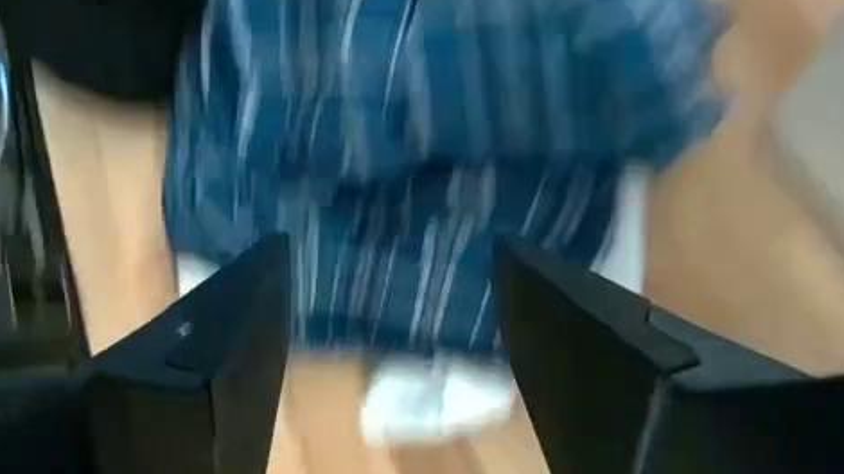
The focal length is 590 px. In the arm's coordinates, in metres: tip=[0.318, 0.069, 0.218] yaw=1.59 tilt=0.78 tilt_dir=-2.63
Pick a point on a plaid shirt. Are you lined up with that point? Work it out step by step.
Plaid shirt: pixel (448, 56)
Going straight down, the gripper lands at: (552, 314)
Error right in the image ≈ -0.026 m
Error up in the image ≈ 0.112 m
Image right, in the arm's axes = (cos(yaw), sin(yaw)) = (cos(1.59), sin(1.59)) = (-0.019, 1.000)
Image up, in the arm's axes = (-sin(yaw), cos(yaw)) = (-1.000, -0.019)
Move = error right · image right + error up · image up = -0.026 · (-0.019, 1.000) + 0.112 · (-1.000, -0.019) = (-0.112, -0.028) m
Goal = tip + move = (0.318, 0.069) + (-0.112, -0.028) = (0.206, 0.041) m
Distance to move = √((-0.112)² + (-0.028)²) = 0.115 m
Lined up (within 0.02 m)? 0.115 ≥ 0.02, so no
